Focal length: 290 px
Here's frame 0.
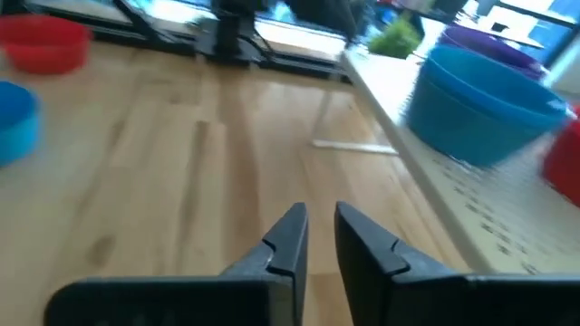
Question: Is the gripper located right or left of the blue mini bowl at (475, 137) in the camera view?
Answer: left

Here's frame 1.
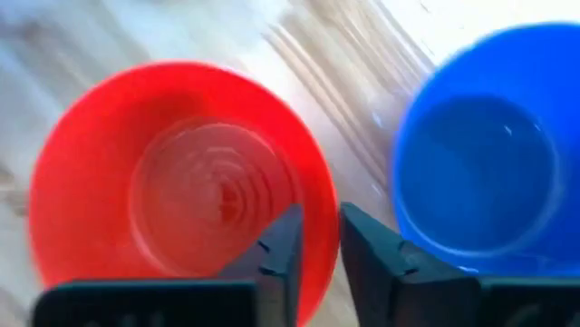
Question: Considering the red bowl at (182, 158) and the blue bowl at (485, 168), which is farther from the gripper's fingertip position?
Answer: blue bowl

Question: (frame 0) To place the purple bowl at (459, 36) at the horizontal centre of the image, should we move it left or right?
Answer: left

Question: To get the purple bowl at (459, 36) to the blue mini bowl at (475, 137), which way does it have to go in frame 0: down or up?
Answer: down

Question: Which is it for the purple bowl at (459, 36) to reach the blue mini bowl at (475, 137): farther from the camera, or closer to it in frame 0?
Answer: closer

